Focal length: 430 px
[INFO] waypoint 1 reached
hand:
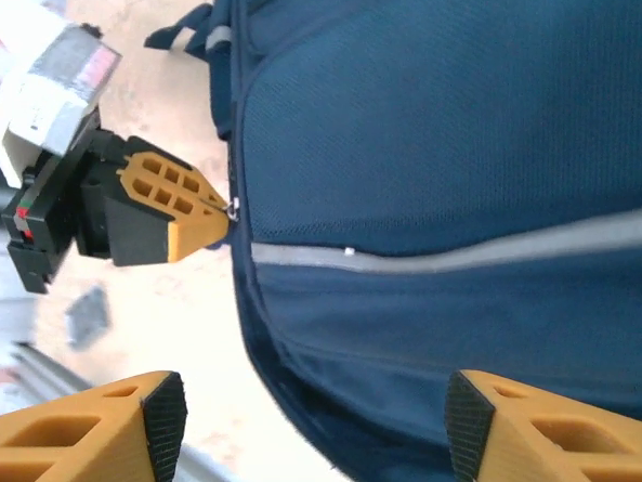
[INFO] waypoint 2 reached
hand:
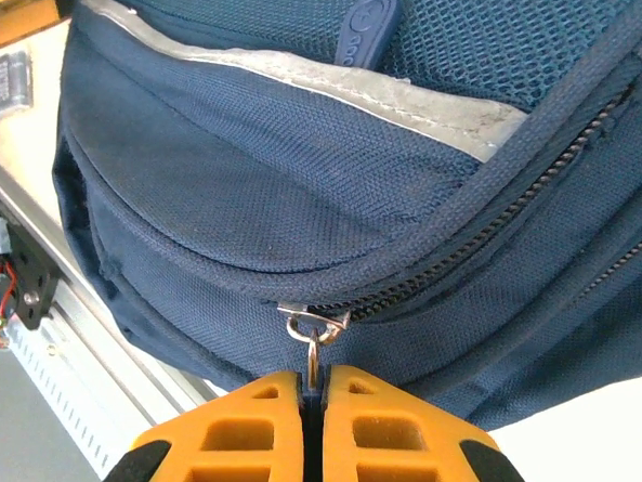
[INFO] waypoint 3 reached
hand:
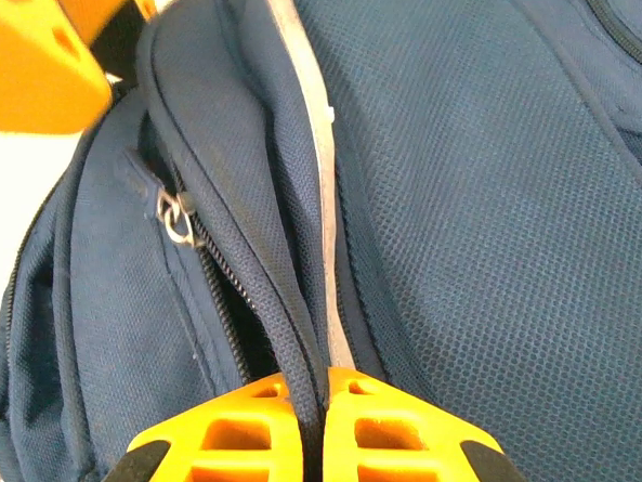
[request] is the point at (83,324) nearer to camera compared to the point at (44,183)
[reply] yes
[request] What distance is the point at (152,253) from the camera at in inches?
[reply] 4.4 inches from the camera.
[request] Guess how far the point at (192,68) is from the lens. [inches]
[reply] Depth: 4.3 inches.
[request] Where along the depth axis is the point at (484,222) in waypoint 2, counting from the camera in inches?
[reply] 3.2 inches, roughly.
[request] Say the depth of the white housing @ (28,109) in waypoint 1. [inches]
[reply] I'd say 6.6 inches.
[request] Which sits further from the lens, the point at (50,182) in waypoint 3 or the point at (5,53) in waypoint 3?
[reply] The farther one is the point at (50,182) in waypoint 3.
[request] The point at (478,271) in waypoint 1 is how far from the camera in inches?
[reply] Estimated at 6.2 inches.
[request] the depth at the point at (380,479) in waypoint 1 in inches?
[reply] It's 6.7 inches away.
